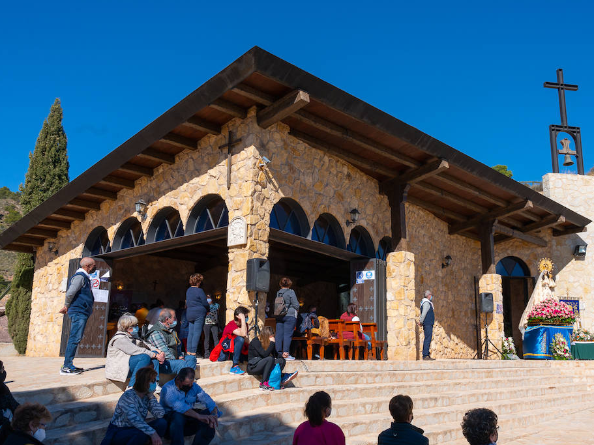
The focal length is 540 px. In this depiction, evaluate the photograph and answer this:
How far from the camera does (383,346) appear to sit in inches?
413

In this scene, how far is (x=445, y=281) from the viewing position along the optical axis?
46.5 feet

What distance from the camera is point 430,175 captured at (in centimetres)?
1092

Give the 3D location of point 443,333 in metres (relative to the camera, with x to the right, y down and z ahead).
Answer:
(3.85, 2.93, 13.85)

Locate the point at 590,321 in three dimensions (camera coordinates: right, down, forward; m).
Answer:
(9.09, 3.07, 16.03)

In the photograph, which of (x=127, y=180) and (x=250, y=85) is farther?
(x=127, y=180)

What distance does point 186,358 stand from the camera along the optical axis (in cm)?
676

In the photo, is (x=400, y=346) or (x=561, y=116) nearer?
(x=400, y=346)

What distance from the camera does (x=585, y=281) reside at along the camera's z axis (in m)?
16.2

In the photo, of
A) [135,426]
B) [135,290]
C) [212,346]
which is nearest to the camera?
[135,426]

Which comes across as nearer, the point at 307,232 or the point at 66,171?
the point at 307,232

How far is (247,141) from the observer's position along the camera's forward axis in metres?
8.74

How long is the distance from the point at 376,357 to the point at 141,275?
25.7ft

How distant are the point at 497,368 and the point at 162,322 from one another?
7436mm

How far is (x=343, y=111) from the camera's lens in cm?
874

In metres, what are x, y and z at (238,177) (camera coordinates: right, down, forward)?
(-0.92, -0.72, 8.75)

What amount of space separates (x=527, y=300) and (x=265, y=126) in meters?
11.9

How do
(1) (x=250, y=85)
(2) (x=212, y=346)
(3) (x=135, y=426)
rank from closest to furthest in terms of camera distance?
(3) (x=135, y=426)
(1) (x=250, y=85)
(2) (x=212, y=346)

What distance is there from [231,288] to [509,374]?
233 inches

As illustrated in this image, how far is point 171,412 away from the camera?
4.65 m

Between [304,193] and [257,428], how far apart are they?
4.87 m

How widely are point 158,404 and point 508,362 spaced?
9040 mm

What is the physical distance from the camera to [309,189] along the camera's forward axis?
9.76 meters
